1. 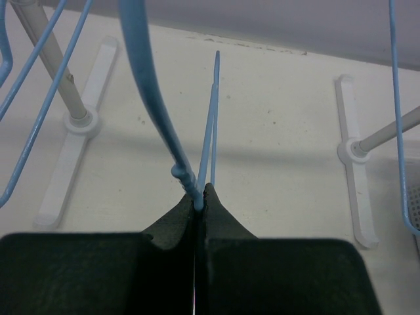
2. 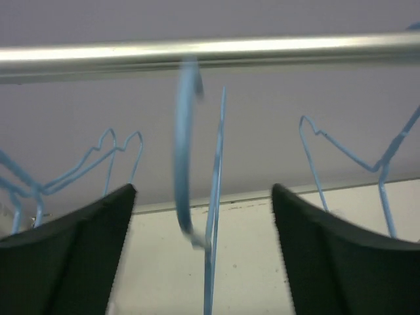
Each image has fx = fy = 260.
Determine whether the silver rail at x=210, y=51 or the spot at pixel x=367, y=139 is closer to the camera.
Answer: the silver rail at x=210, y=51
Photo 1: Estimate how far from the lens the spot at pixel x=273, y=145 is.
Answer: 50.3 centimetres
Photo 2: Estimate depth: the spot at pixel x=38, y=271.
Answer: 6.9 centimetres
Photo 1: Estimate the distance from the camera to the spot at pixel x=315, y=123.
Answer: 53.8 centimetres
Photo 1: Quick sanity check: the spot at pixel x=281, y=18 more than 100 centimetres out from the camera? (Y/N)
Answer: N
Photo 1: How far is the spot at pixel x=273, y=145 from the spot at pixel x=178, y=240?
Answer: 45.0 centimetres
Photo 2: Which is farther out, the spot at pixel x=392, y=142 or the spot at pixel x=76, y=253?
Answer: the spot at pixel x=392, y=142
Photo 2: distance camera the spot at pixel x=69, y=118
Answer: 46.6 centimetres
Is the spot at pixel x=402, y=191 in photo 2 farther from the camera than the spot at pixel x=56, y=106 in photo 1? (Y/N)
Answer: Y
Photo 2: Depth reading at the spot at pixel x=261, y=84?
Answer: 45.9 centimetres
